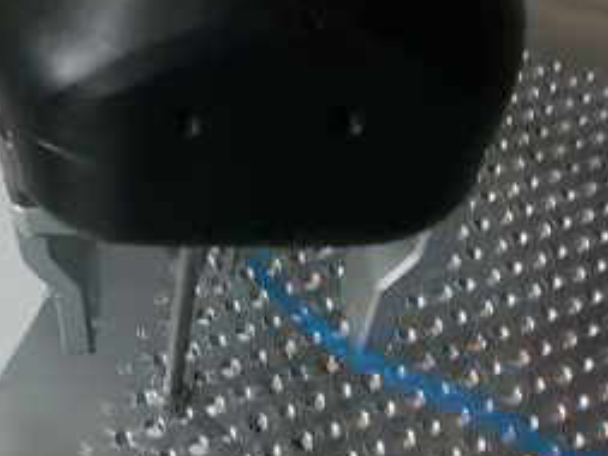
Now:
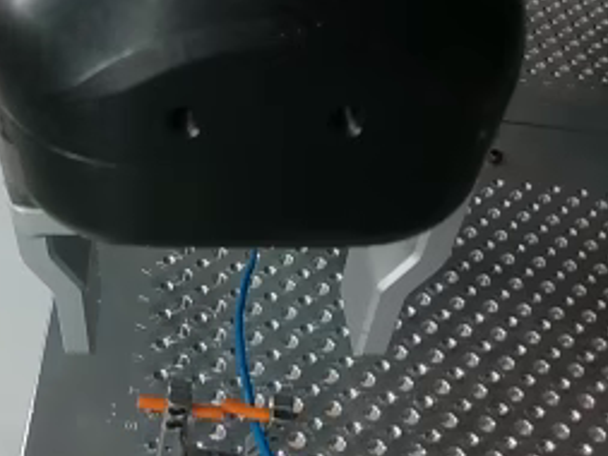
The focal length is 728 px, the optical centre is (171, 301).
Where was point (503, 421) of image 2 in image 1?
[588, 341]
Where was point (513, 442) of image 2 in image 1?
[591, 365]
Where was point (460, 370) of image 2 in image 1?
[560, 281]
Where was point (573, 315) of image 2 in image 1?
out of view
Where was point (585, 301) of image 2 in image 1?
out of view
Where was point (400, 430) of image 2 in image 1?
[466, 318]
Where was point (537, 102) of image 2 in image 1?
out of view
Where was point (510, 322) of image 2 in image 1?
out of view
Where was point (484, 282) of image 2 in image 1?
out of view
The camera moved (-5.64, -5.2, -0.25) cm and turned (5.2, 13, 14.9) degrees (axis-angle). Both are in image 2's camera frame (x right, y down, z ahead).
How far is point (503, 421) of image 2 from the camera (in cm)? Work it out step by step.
Same point in image 1: (588, 341)
Lens distortion: small
Without the rotation = (588, 341) rotated by (-5.2, -13, -14.9) degrees = (398, 321)
Parallax in x = 398 − 503 = -105 px
Pixels from centre = 398 − 171 = 227 px
Depth = (focal length × move right − pixels from centre × move ahead) / parallax = (728 × (-5.64) − 227 × (-0.25)) / (-105) = (-4105.92 − (-56.75)) / (-105) = -4049.17 / (-105) = 38.6 cm
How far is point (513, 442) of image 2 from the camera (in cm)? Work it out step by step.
Same point in image 1: (591, 365)
Lens distortion: small
Without the rotation = (591, 365) rotated by (-5.2, -13, -14.9) degrees = (406, 342)
Parallax in x = 406 − 513 = -107 px
Pixels from centre = 406 − 171 = 235 px
Depth = (focal length × move right − pixels from centre × move ahead) / parallax = (728 × (-5.64) − 235 × (-0.25)) / (-107) = (-4105.92 − (-58.75)) / (-107) = -4047.17 / (-107) = 37.8 cm
